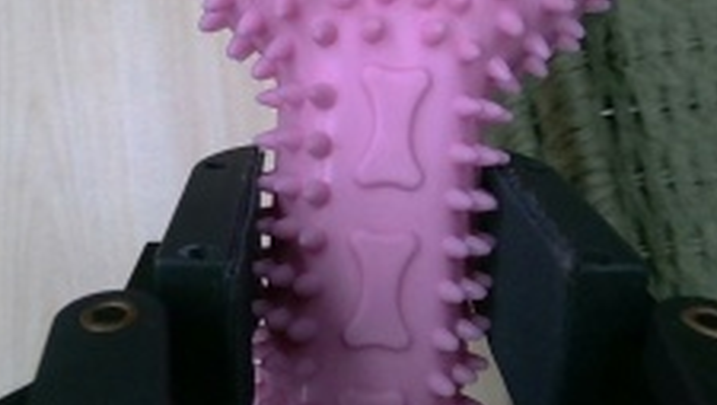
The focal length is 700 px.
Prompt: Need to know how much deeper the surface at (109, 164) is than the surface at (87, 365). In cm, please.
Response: 21.0 cm

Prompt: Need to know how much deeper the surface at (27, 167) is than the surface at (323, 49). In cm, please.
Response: 18.8 cm

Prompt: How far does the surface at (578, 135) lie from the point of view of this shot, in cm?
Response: 24.8 cm

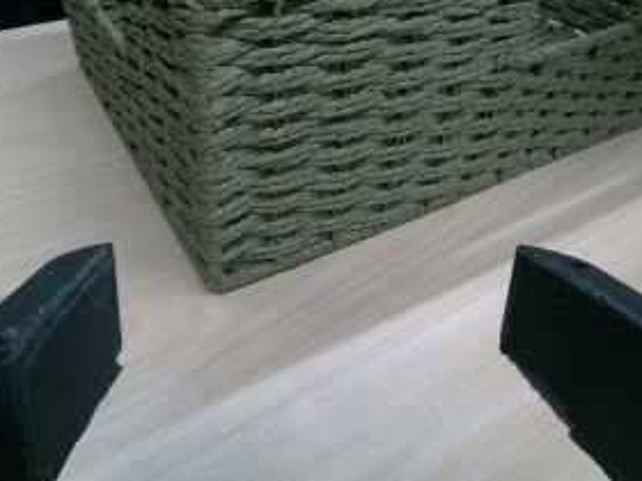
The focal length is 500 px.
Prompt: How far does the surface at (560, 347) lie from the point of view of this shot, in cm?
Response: 9.2 cm

